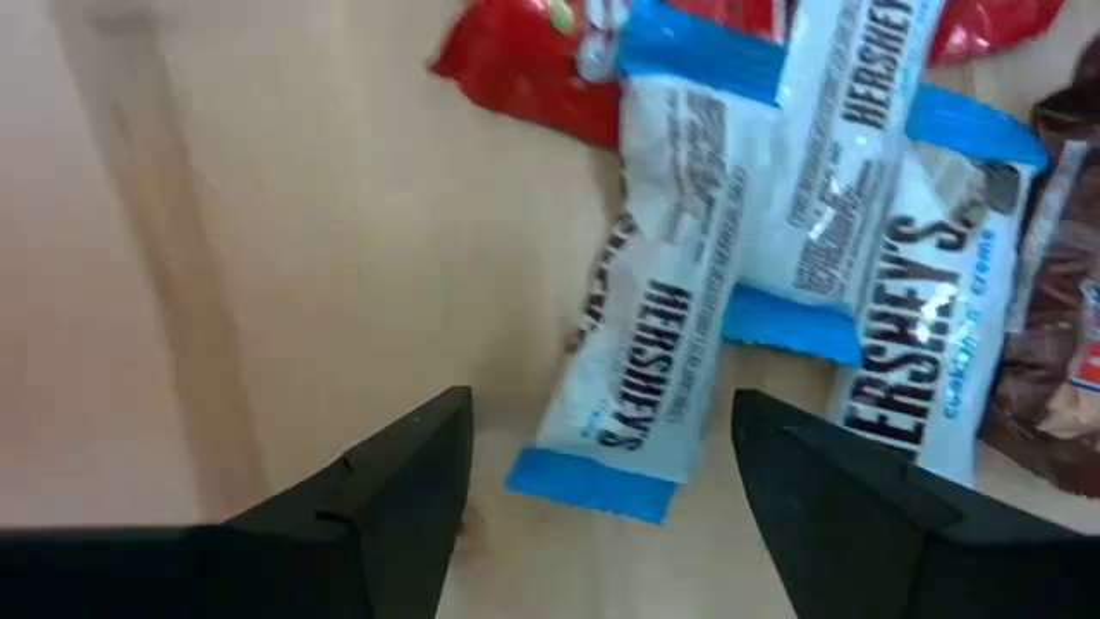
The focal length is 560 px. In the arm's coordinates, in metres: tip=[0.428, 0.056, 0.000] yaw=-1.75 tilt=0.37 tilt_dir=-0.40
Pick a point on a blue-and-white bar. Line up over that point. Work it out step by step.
Blue-and-white bar: pixel (645, 404)
Where the gripper would land: (606, 412)
Offset right in the image ≈ 0.006 m
Offset up in the image ≈ 0.003 m
Image right, in the arm's axes = (cos(yaw), sin(yaw)) = (cos(-1.75), sin(-1.75)) = (-0.178, -0.984)
Image up, in the arm's axes = (-sin(yaw), cos(yaw)) = (0.984, -0.178)
Move = offset right * image right + offset up * image up = 0.006 * (-0.178, -0.984) + 0.003 * (0.984, -0.178) = (0.002, -0.006) m
New position = tip + move = (0.428, 0.056) + (0.002, -0.006) = (0.430, 0.050) m
Distance to move = sqrt(0.002^2 + (-0.006)^2) = 0.006 m
Already lined up (within 0.02 m)? 0.006 < 0.02, so yes
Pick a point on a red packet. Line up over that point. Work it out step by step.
Red packet: pixel (523, 64)
Where the gripper would land: (606, 412)
Offset right in the image ≈ -0.016 m
Offset up in the image ≈ 0.064 m
Image right, in the arm's axes = (cos(yaw), sin(yaw)) = (cos(-1.75), sin(-1.75)) = (-0.178, -0.984)
Image up, in the arm's axes = (-sin(yaw), cos(yaw)) = (0.984, -0.178)
Move = offset right * image right + offset up * image up = -0.016 * (-0.178, -0.984) + 0.064 * (0.984, -0.178) = (0.066, 0.004) m
New position = tip + move = (0.428, 0.056) + (0.066, 0.004) = (0.494, 0.060) m
Distance to move = sqrt(0.066^2 + 0.004^2) = 0.066 m
Already lined up (within 0.02 m)? 0.066 >= 0.02, so no
